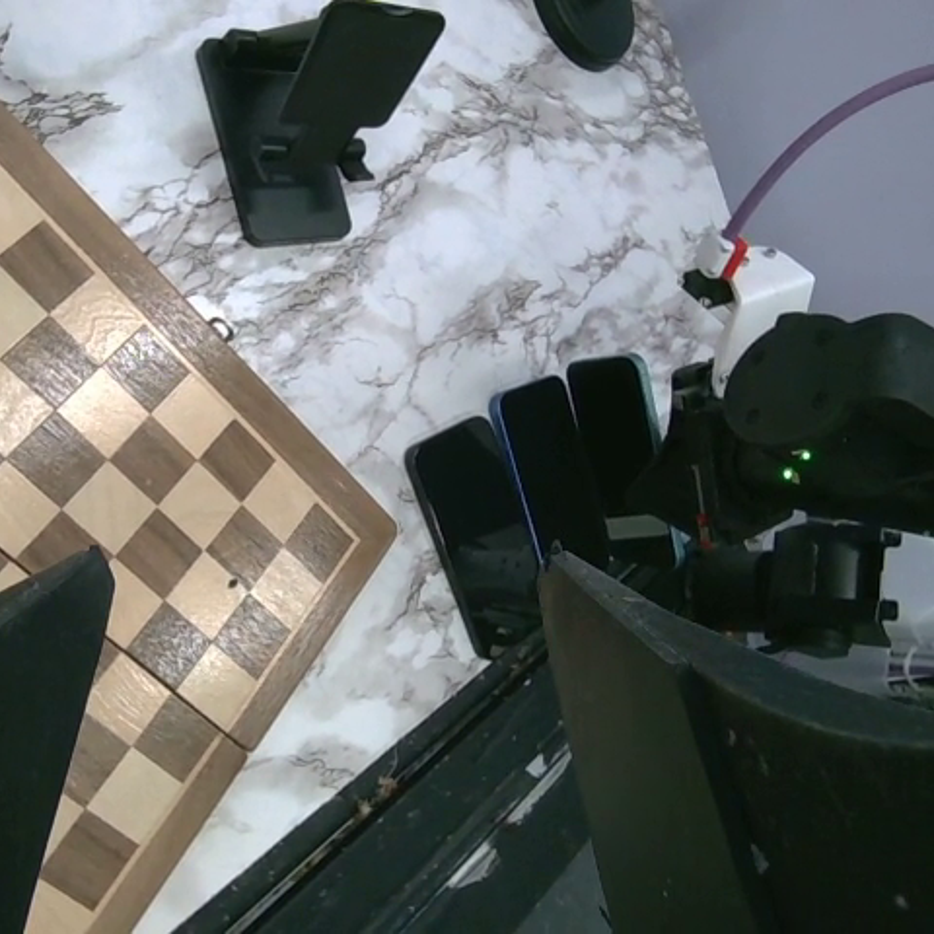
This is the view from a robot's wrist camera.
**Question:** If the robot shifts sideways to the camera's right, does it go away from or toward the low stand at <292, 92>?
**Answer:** Away from

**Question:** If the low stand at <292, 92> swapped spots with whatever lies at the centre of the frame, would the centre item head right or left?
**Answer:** Left

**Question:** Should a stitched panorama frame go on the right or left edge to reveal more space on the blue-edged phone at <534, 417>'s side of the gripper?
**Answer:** Right

